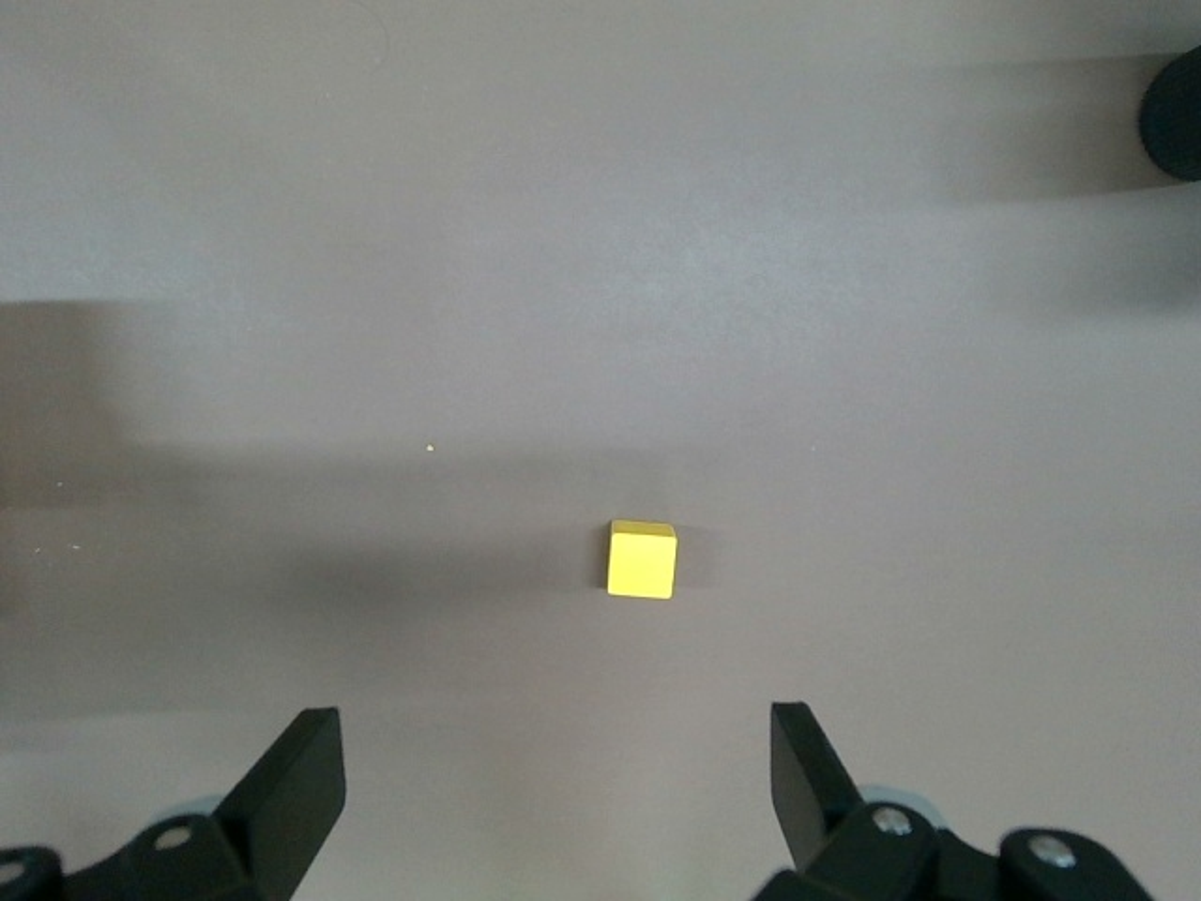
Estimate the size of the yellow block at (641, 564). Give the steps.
Actual size ≈ 5.6 cm
Endpoints: (639, 595), (645, 522)
Size in pixels = √((645 - 639)² + (595 - 522)²) = 73 px
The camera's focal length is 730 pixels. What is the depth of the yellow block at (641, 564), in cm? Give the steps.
Depth = focal length × actual size / size in pixels = 730 × 5.6 / 73 = 56.0 cm
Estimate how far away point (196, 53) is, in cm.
54.5
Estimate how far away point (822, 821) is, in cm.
11.6
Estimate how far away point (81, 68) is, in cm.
54.8
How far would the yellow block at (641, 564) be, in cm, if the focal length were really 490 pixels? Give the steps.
Depth = focal length × actual size / size in pixels = 490 × 5.6 / 73 = 37.6 cm
